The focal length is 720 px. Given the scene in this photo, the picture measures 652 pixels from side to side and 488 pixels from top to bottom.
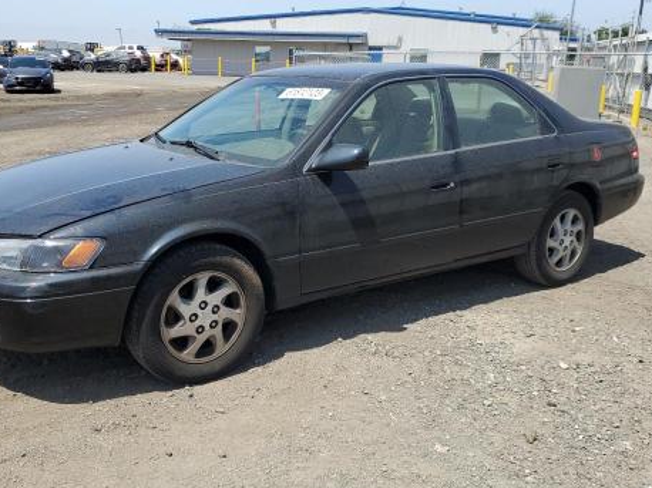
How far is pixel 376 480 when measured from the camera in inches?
118

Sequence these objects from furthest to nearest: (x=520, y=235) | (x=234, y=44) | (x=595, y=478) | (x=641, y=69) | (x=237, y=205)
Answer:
(x=234, y=44), (x=641, y=69), (x=520, y=235), (x=237, y=205), (x=595, y=478)

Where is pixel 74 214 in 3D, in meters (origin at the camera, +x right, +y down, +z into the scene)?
(-1.21, -0.14, 3.40)

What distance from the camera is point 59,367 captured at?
3.87m

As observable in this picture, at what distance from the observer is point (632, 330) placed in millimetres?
4700

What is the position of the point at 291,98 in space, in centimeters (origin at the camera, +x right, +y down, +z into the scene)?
(-22, -92, 451)

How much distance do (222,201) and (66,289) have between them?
89cm

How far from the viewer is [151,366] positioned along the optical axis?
141 inches

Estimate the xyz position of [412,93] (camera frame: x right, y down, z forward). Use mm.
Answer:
(550, -968, 4622)

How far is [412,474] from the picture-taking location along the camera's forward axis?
3.05m

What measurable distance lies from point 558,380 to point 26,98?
2383 centimetres

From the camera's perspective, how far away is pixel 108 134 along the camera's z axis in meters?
14.3

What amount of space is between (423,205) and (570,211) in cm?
156

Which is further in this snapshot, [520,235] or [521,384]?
[520,235]

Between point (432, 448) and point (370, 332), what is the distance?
128cm

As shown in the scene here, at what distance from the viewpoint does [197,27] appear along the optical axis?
62.6m

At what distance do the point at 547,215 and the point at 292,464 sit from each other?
3.00m

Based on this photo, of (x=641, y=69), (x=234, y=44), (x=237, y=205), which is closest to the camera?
(x=237, y=205)

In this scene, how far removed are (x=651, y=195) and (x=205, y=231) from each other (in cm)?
726

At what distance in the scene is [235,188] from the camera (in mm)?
3733

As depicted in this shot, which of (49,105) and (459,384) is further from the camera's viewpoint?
(49,105)

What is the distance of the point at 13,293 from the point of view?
321 cm

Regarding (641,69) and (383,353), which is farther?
(641,69)
